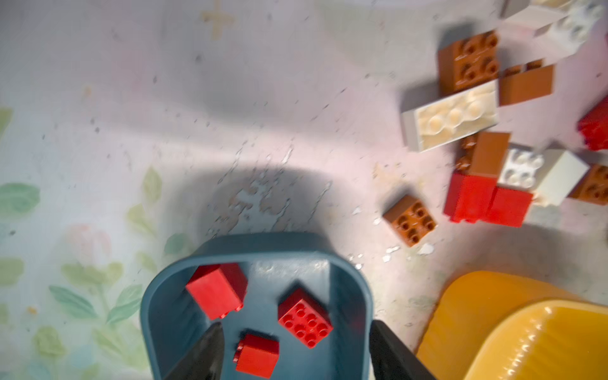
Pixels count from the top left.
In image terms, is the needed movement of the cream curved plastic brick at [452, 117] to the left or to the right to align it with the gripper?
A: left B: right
A
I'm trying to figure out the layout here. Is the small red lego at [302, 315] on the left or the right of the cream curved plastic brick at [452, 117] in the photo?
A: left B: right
A
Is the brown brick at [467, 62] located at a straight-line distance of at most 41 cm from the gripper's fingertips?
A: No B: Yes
B
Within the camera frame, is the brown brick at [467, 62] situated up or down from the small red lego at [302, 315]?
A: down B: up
B
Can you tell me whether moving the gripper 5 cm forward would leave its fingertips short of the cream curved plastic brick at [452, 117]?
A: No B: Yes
B
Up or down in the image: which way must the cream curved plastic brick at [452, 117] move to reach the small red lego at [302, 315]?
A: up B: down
B
